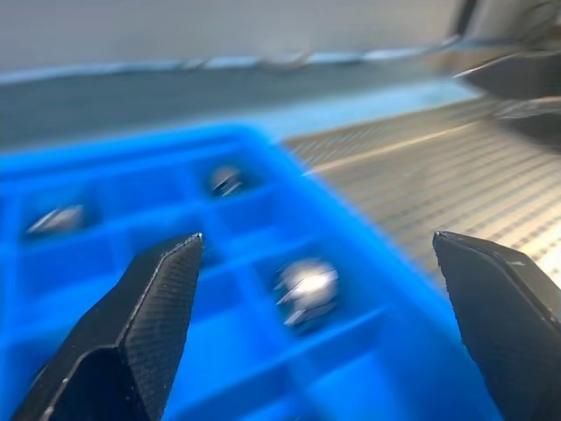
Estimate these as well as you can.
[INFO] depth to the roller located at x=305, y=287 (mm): 182
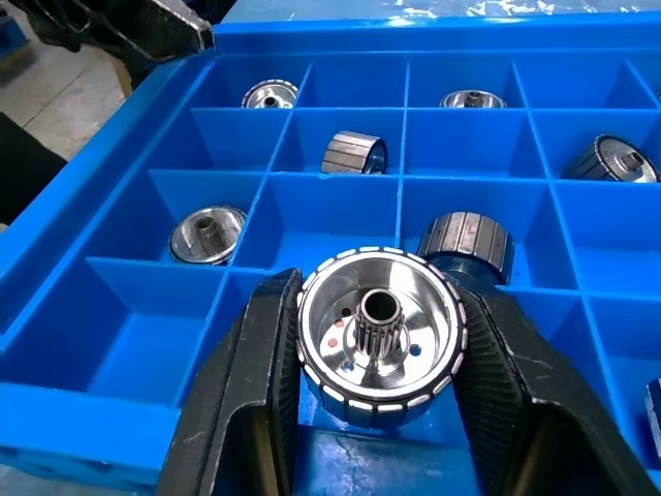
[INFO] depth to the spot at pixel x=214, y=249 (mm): 156
